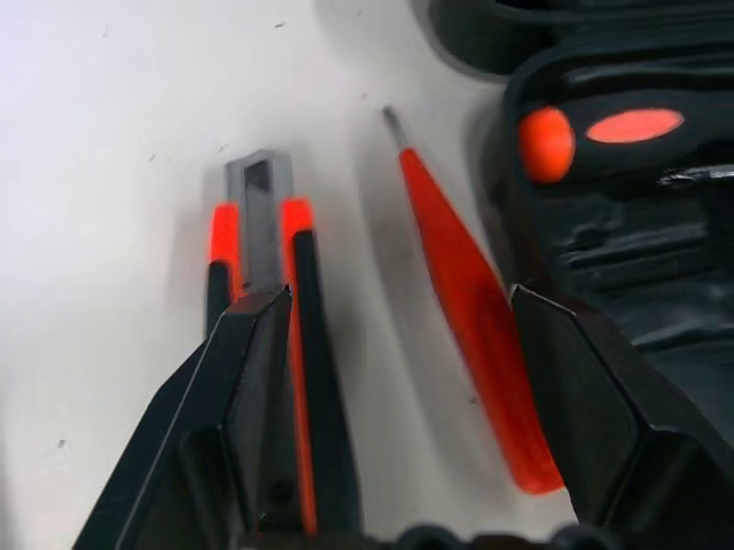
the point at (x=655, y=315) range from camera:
125 mm
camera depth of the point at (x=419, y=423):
123 mm
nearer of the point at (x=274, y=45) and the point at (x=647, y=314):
the point at (x=647, y=314)
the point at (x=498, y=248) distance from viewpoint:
144 mm
